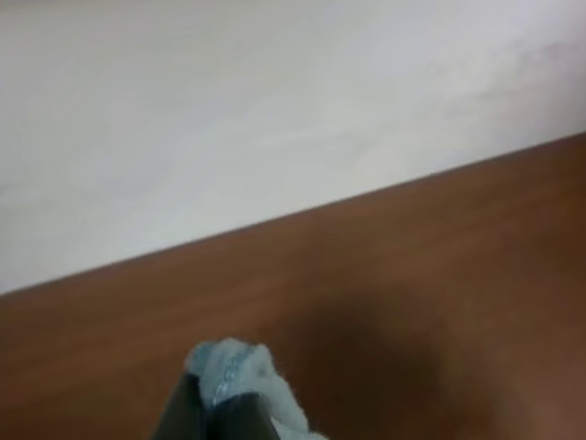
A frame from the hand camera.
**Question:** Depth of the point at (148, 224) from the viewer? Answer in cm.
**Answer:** 66.0 cm

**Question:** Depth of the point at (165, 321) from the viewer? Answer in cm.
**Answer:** 63.4 cm

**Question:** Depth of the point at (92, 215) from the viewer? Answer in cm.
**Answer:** 60.7 cm

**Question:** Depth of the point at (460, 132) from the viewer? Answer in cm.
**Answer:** 80.5 cm

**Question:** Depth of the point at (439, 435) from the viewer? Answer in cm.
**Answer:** 58.1 cm

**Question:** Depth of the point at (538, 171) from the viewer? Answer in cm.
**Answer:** 88.0 cm

